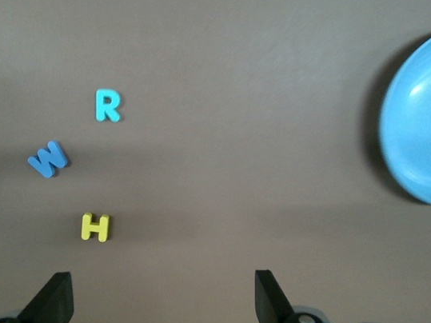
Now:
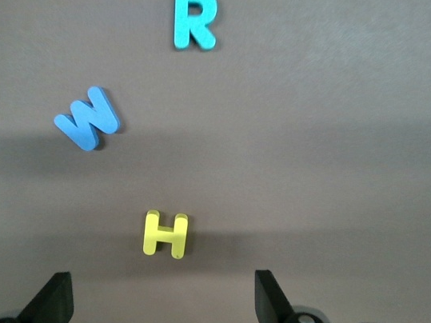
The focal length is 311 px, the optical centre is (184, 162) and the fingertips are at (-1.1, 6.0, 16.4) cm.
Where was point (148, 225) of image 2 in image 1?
[84, 222]
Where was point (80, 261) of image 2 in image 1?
[43, 245]
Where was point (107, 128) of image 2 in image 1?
[59, 164]
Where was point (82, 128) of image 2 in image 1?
[44, 164]
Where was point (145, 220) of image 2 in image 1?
[82, 219]
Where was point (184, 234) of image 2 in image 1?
[106, 227]
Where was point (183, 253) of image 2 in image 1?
[106, 238]
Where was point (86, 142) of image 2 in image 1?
[47, 173]
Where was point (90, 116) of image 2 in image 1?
[49, 158]
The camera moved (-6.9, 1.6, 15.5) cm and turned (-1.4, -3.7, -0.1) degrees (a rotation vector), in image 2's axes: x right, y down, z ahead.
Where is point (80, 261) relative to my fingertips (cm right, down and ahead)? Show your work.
Match in image 1: (43, 245)
Lens distortion: small
Without the rotation = (43, 245) rotated by (1.4, 3.7, 0.1) degrees = (67, 235)
Disparity in y = 235 - 261 = -26 px
Pixels from centre = 235 - 162 = 73 px
Depth = (focal length × move down - pixels from centre × move ahead) / disparity = (311 × 1.6 - 73 × 15.5) / (-26) = (497.6 - 1131.5) / (-26) = -633.9 / (-26) = 24.4 cm
Right of the camera = (x - centre x) × depth / focal length = (80 - 184) × 24.4 / 311 = -8.2 cm
Down from the camera = (y - centre y) × depth / focal length = (261 - 162) × 24.4 / 311 = 7.8 cm
From the fingertips = (right, down, depth) - fingertips = (-8.2, 7.8, 24.4) - (-1.1, 6.0, 16.4) = (-7.1, 1.8, 8.0) cm
Between the fingers? no
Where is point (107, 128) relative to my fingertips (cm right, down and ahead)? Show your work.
Match in image 1: (59, 164)
Lens distortion: small
Without the rotation = (59, 164) rotated by (1.4, 3.7, 0.1) degrees = (82, 156)
Disparity in y = 156 - 128 = 28 px
Pixels from centre = 156 - 162 = -6 px
Depth = (focal length × move down - pixels from centre × move ahead) / disparity = (311 × 1.6 - (-6) × 15.5) / 28 = (497.6 - (-93)) / 28 = 590.6 / 28 = 21.1 cm
Right of the camera = (x - centre x) × depth / focal length = (107 - 184) × 21.1 / 311 = -5.2 cm
Down from the camera = (y - centre y) × depth / focal length = (128 - 162) × 21.1 / 311 = -2.3 cm
From the fingertips = (right, down, depth) - fingertips = (-5.2, -2.3, 21.1) - (-1.1, 6.0, 16.4) = (-4.1, -8.3, 4.7) cm
Between the fingers? no
